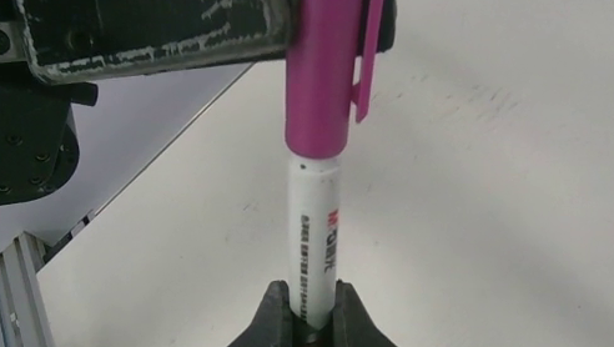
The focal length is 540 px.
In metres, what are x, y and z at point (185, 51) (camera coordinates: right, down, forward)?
(-0.022, -0.022, 0.100)

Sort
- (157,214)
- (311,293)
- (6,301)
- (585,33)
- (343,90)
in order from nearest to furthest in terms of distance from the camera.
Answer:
(343,90)
(311,293)
(585,33)
(157,214)
(6,301)

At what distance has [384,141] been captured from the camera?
0.477 metres

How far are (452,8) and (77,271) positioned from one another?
18.78 inches

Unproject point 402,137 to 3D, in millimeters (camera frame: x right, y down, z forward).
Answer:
(83, -30, 469)

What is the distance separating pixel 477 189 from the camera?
409mm

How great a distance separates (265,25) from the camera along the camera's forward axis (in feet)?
0.269

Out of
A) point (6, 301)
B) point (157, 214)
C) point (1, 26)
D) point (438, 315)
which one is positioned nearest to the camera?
point (1, 26)

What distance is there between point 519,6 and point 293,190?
1.483 feet

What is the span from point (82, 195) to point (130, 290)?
221 mm

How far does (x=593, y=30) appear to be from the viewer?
433mm

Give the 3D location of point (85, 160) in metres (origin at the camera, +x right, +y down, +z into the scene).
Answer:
(-0.276, -0.015, 0.684)

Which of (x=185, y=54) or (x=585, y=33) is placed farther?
(x=585, y=33)

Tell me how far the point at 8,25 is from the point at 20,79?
0.084 metres

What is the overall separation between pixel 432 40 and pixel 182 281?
32.5cm

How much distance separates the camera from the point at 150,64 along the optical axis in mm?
110

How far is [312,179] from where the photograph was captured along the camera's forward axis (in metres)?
0.095

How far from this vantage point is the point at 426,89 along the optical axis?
48.5 centimetres

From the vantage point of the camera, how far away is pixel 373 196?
452 millimetres

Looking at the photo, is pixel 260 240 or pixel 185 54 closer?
pixel 185 54

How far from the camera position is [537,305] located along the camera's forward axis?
34.4 centimetres

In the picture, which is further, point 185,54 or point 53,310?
point 53,310
